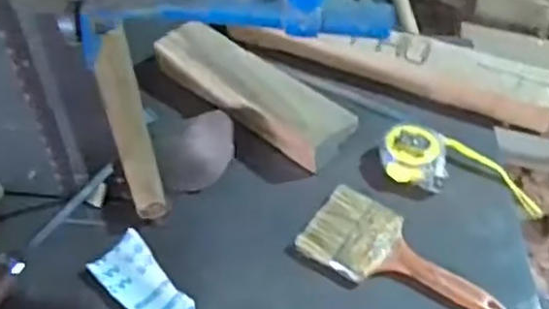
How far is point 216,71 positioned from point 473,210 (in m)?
0.30

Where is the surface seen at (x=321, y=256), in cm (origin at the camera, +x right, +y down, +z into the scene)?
(4.3, 9.3, 62.1)

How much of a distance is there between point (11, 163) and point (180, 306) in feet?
0.85

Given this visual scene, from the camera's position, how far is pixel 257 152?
708 millimetres

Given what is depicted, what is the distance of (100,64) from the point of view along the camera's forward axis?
2.411ft

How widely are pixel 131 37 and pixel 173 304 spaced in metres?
0.35

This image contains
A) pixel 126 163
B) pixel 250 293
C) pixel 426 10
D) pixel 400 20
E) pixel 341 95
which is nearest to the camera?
pixel 250 293

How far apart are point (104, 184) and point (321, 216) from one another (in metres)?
0.21

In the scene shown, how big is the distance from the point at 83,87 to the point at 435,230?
0.43 metres

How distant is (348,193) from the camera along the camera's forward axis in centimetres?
67.0

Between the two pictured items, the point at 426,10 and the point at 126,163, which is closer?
the point at 126,163

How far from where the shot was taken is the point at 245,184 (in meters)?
0.68

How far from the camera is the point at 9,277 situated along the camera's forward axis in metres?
0.57

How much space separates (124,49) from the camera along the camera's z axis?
0.74 meters

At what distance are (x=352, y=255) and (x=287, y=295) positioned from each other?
0.07 meters

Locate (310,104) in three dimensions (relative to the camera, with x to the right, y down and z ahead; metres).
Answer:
(0.037, -0.052, 0.699)

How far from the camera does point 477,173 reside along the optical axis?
2.314 ft

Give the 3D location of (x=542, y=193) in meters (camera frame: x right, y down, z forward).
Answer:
(0.687, 0.099, 1.753)

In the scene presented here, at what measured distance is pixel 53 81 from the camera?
0.78 m

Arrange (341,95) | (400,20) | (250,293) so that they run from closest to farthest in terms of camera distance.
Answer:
(250,293) < (341,95) < (400,20)

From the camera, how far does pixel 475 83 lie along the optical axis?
0.79 meters

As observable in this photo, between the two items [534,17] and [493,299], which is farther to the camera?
[534,17]

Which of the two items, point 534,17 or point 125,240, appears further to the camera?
point 534,17
